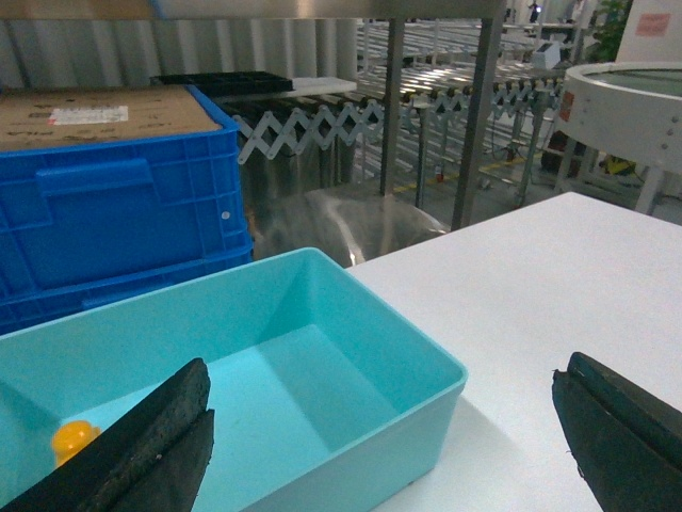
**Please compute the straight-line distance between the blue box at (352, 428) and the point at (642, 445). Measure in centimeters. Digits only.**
32.5

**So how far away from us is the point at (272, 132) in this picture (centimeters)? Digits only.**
147.1

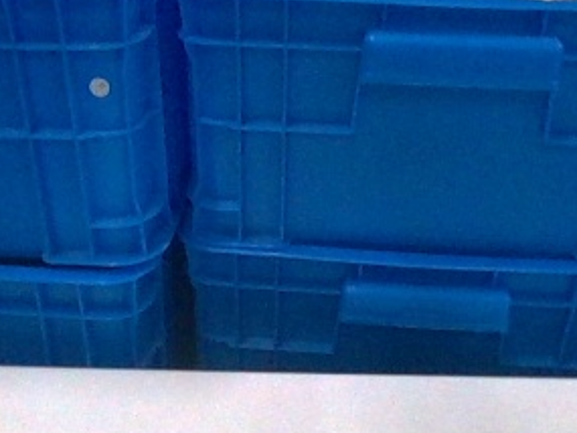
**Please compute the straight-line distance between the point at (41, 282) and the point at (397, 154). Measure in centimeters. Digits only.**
21.9

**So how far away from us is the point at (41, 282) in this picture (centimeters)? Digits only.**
47.1

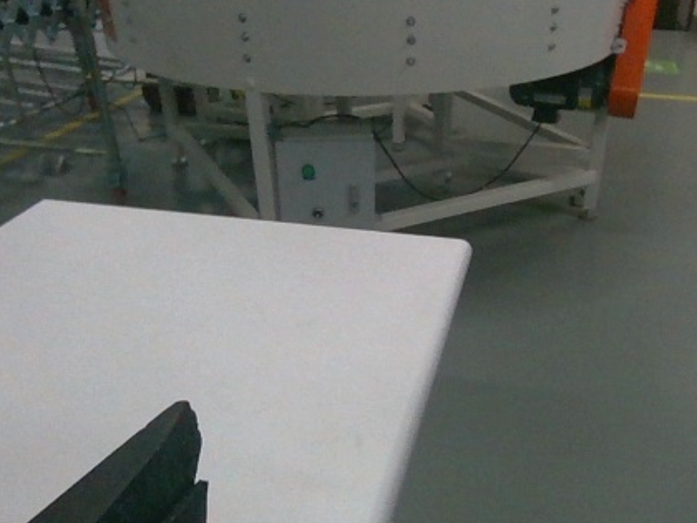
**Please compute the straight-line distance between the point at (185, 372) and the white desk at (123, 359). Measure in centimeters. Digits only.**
5.5

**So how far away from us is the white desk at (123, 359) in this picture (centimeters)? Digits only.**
54.0

